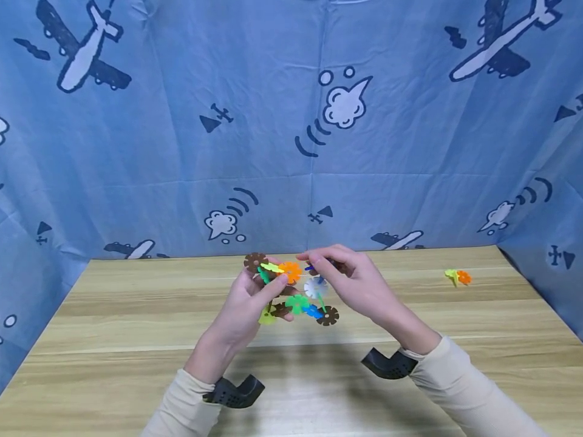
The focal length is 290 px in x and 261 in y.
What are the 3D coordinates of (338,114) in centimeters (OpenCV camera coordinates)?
(8.1, -19.9, 50.4)

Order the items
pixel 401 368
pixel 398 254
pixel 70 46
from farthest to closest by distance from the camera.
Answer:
pixel 398 254
pixel 70 46
pixel 401 368

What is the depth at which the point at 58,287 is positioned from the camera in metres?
0.634

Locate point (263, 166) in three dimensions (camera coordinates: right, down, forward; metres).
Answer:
(-0.054, -0.111, 0.560)

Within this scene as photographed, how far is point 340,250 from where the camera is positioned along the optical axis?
14.58 inches

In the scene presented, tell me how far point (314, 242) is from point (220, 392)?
0.405 metres

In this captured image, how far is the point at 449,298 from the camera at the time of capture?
602 millimetres

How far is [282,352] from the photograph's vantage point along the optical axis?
1.699 ft

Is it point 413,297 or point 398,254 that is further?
point 398,254

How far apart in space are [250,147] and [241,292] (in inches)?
11.66

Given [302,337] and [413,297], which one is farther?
[413,297]

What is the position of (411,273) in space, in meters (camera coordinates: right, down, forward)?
(0.272, 0.139, 0.669)

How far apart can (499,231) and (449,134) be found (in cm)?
34.1

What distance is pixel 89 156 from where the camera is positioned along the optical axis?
0.527 meters

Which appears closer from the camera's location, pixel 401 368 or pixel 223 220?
pixel 401 368

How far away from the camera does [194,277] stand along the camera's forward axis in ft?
2.201

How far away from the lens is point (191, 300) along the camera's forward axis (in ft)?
1.990

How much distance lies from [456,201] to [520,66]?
27.8 cm

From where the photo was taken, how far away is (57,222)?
2.029ft

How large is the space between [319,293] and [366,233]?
326 millimetres

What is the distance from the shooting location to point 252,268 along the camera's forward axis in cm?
38.5

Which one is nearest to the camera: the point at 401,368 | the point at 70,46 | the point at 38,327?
the point at 401,368

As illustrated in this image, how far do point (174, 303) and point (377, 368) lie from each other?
1.396 feet
